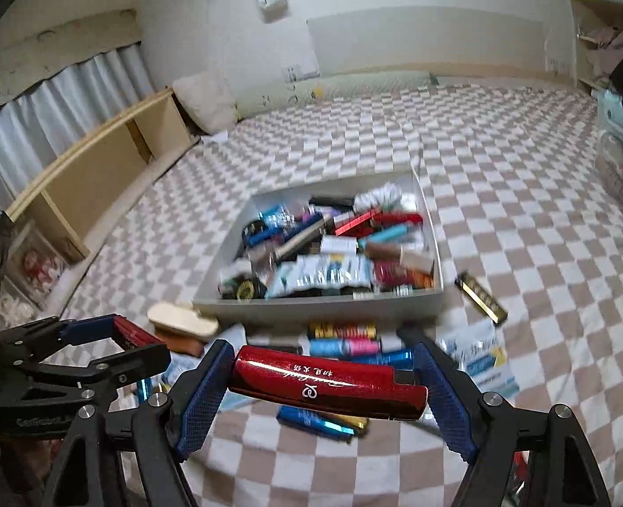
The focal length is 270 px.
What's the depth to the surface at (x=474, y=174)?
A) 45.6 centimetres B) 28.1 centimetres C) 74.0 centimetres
A
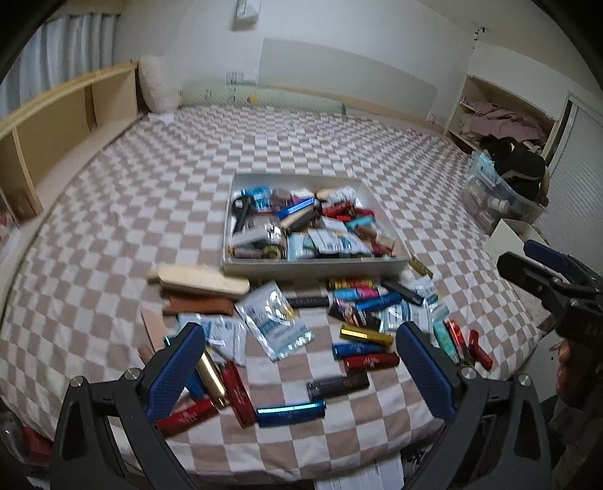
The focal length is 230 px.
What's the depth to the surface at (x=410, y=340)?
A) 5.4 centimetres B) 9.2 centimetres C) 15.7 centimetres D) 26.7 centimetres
B
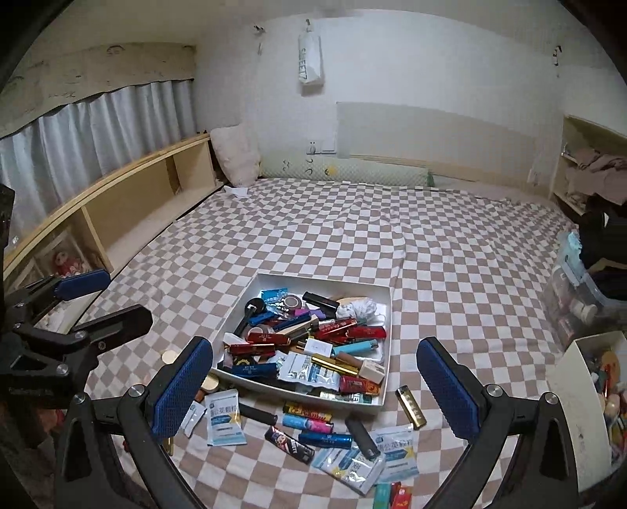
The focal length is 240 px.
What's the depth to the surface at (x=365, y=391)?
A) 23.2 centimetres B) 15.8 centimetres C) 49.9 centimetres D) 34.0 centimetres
D
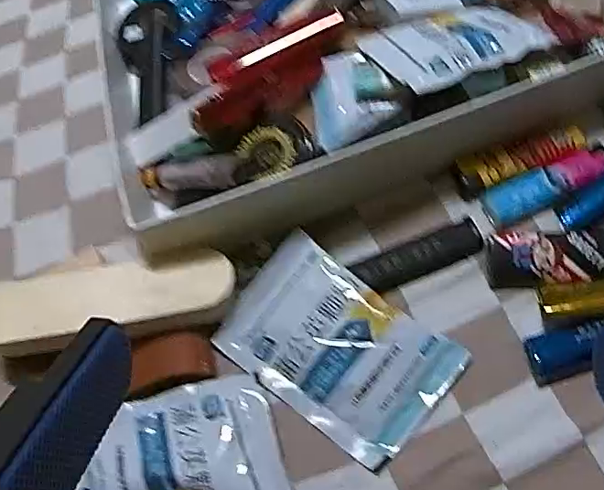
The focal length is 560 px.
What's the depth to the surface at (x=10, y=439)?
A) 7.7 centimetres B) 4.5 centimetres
A
